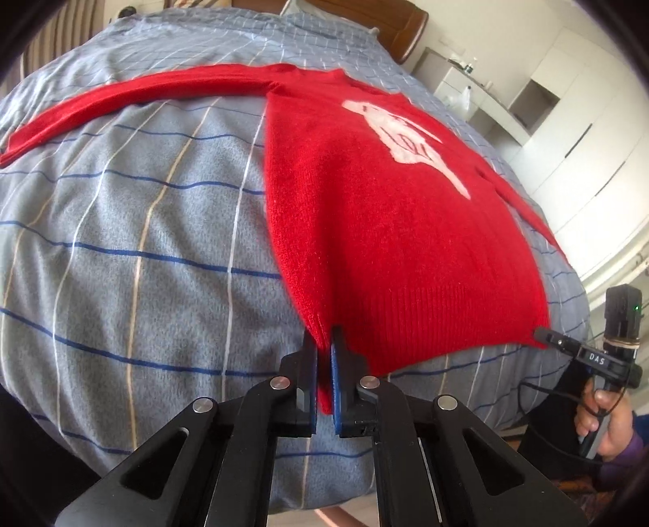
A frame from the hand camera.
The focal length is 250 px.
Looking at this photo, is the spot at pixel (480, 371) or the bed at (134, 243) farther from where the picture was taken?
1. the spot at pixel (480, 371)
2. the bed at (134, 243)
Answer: 1
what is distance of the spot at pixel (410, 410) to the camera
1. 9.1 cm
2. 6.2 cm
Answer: 2
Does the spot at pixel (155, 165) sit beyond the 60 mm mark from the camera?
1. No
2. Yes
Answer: 2
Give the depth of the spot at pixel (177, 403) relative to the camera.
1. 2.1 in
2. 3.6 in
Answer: 2
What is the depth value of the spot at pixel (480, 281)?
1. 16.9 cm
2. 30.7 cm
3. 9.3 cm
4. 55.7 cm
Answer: 1
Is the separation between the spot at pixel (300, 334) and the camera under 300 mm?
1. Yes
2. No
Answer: 1
